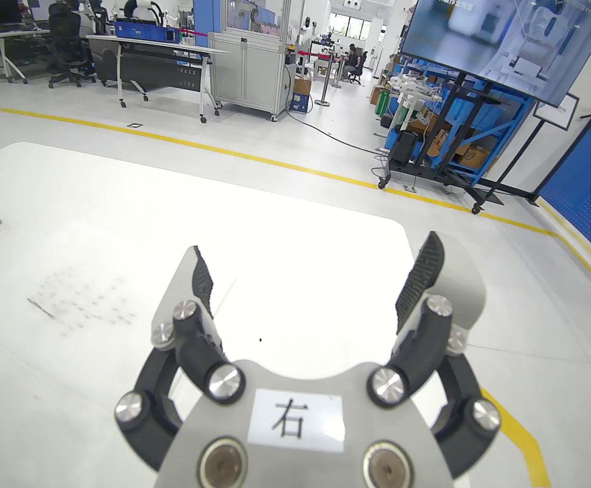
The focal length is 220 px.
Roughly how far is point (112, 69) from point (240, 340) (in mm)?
4118

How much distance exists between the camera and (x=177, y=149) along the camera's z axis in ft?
6.775

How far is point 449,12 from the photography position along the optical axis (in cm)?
133.3

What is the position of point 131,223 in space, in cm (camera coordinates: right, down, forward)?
(-30.0, -1.3, 38.7)

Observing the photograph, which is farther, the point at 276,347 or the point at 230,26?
the point at 230,26

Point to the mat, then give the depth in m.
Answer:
[91,277], 0.299 m

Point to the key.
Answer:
[40, 308]

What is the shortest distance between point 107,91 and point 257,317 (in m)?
4.637

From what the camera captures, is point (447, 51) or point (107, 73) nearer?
point (447, 51)

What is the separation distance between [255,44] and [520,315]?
339.9 centimetres

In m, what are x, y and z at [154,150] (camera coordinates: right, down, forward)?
(-1.319, -0.751, 1.984)

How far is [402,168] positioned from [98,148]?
2891mm

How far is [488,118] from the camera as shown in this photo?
2085 mm

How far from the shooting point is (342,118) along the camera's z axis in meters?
3.650

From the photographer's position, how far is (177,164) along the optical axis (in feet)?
6.155

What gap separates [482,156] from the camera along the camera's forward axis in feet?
7.523

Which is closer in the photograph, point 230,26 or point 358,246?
point 358,246

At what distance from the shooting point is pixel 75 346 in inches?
9.20

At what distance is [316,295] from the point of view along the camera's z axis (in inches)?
13.33
